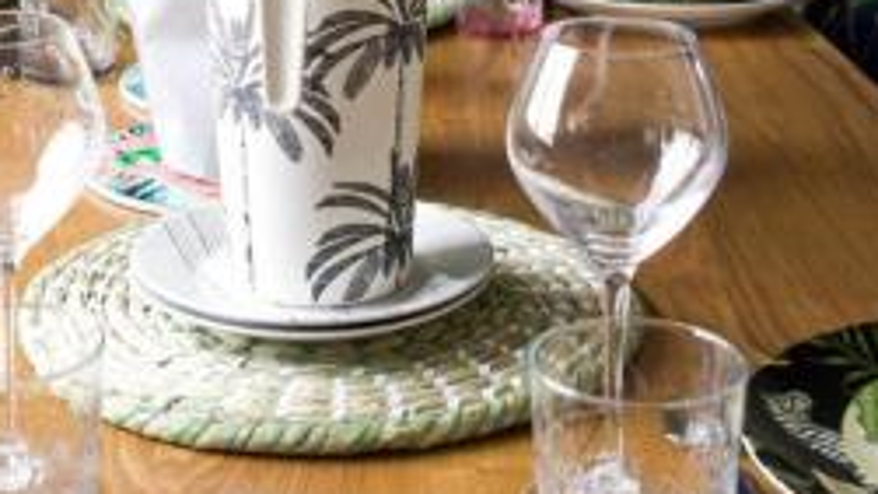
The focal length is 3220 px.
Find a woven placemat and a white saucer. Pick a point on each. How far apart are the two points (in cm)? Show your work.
Woven placemat: pixel (320, 380), depth: about 187.3 cm
White saucer: pixel (229, 310), depth: about 189.1 cm
Gap in the image plane: about 6.6 cm
Depth gap = 189.1 - 187.3 = 1.8 cm
Total distance = sqrt(gap in the image plane^2 + depth gap^2) = sqrt(6.6^2 + 1.8^2) = 6.8 cm
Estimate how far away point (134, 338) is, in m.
1.93
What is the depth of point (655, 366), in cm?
174.4
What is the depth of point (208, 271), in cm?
195.4
